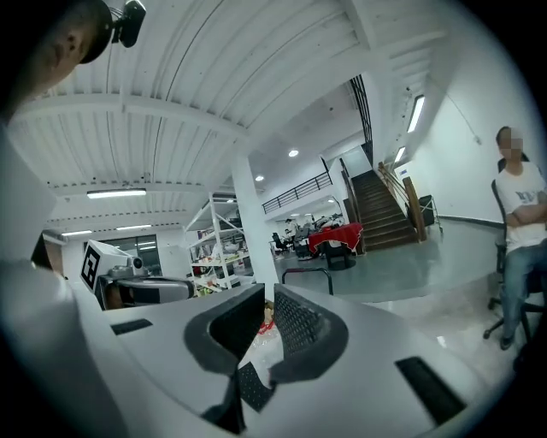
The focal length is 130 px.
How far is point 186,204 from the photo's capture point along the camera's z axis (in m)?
3.824

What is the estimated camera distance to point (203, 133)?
63.60 inches

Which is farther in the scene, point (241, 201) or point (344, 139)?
point (344, 139)

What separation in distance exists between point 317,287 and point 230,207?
1.902 meters

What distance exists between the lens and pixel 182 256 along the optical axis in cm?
506.7

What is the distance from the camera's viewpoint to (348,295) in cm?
127.7

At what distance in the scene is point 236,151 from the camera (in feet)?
6.645

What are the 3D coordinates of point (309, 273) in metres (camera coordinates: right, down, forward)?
(0.810, 1.069, 2.532)

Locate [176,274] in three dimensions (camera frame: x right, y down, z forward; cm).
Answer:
(-408.7, 226.0, 466.1)

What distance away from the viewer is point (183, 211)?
4.286 metres

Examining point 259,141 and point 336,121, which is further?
point 336,121

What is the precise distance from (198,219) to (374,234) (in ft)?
12.687

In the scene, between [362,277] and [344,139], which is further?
[344,139]

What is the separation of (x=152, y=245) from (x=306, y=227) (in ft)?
20.888

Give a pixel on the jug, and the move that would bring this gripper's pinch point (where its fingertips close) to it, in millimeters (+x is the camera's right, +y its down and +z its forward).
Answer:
[268, 329], offset (-6, 629, 574)

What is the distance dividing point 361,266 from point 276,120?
2.690 metres

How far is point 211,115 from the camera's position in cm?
133.4

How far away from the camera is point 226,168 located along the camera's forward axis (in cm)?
235.6
